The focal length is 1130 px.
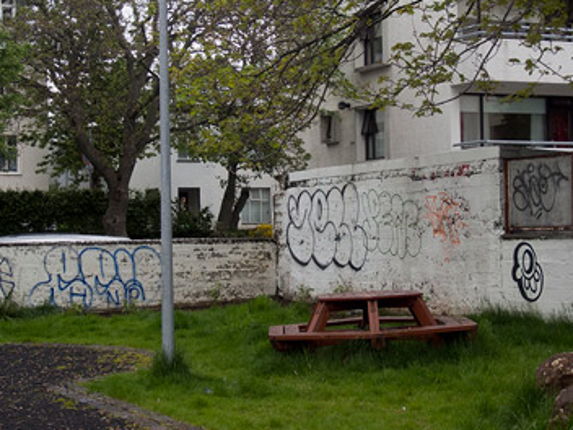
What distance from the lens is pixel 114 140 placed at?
36015 mm

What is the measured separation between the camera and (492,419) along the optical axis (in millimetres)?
8308

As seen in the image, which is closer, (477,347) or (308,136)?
(477,347)

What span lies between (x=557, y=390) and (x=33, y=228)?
3246 centimetres

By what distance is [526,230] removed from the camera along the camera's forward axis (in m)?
14.9

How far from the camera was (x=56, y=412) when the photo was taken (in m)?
10.0

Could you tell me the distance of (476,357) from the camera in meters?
11.5

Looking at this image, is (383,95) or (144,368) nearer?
(144,368)

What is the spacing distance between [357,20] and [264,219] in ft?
118

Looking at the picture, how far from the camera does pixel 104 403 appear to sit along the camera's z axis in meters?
10.5

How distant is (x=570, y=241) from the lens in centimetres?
1402

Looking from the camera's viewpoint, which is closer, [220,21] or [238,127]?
[238,127]

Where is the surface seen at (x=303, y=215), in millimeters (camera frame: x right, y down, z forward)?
(311, 13, 20436)

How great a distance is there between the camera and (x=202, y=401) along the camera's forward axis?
1015 cm

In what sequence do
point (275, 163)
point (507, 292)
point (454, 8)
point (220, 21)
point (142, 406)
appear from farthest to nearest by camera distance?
point (275, 163)
point (454, 8)
point (220, 21)
point (507, 292)
point (142, 406)

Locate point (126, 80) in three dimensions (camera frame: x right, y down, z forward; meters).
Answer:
(-4.72, -3.96, 33.43)

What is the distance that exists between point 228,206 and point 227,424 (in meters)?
30.5

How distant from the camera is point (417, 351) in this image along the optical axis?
1165cm

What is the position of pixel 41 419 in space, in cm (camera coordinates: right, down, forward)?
(-206, 172, 969)

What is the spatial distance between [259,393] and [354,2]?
6097 millimetres

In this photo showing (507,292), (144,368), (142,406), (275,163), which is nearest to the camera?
(142,406)

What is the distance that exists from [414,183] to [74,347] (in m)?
5.53

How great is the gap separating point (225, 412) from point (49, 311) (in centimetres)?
1087
